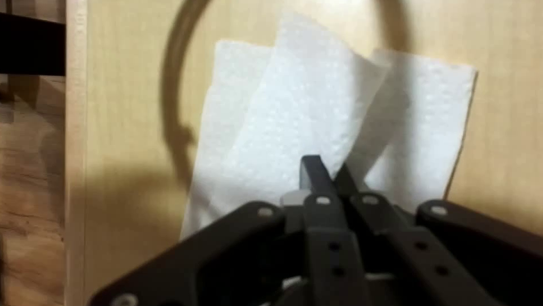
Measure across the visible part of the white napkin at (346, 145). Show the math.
Physical size ~ 10.9 cm
Edge pixels: (202, 118), (453, 165)
Apparent size = sqrt((453 - 202)**2 + (165 - 118)**2) = 255 px
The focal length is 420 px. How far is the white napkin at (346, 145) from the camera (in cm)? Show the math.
Distance from the camera = focal length * physical size / apparent size = 420 * 10.9 / 255 = 18.0 cm
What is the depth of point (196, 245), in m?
0.106
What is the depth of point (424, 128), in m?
0.159
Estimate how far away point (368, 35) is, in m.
0.165
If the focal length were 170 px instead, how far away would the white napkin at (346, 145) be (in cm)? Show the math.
Distance from the camera = focal length * physical size / apparent size = 170 * 10.9 / 255 = 7.3 cm
